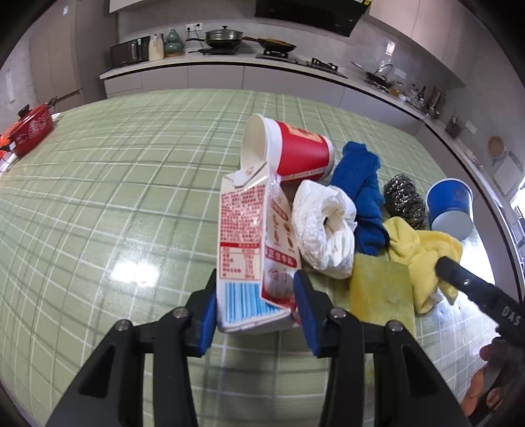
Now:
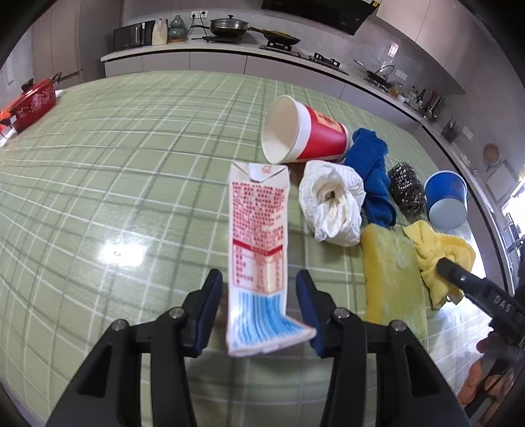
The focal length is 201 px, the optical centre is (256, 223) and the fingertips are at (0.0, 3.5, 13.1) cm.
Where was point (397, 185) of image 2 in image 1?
[394, 201]
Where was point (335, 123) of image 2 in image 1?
[315, 135]
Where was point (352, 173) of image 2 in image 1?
[340, 194]
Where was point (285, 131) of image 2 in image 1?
[258, 146]
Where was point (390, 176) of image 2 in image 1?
[385, 193]
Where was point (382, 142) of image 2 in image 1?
[373, 156]
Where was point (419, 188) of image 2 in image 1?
[418, 203]
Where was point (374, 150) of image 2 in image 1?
[364, 166]
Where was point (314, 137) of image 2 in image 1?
[288, 153]
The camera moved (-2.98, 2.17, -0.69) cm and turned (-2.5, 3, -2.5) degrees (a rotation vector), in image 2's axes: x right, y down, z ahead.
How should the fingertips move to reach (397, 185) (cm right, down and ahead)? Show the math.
Same point in image 1: (394, 201)
Lens distortion: too large to triangulate
Depth ~ 21.2 cm
Right of the camera ~ 18.6 cm
Down from the camera ~ -5.1 cm
From the fingertips = (right, down, depth) - fingertips = (18.6, -5.1, 21.2) - (0.0, 3.5, 13.1) = (18.6, -8.6, 8.1) cm
Would closing now pinch that exact spot? no
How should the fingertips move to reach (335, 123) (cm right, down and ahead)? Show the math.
Same point in image 1: (315, 135)
Lens distortion: too large to triangulate
Depth ~ 19.0 cm
Right of the camera ~ 8.8 cm
Down from the camera ~ -11.2 cm
From the fingertips = (right, down, depth) - fingertips = (8.8, -11.2, 19.0) - (0.0, 3.5, 13.1) = (8.8, -14.7, 5.9) cm
Would closing now pinch that exact spot? no
